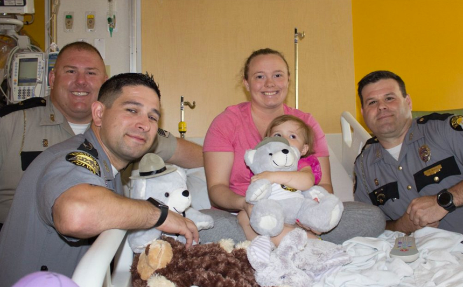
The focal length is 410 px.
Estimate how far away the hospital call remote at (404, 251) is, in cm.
161.1
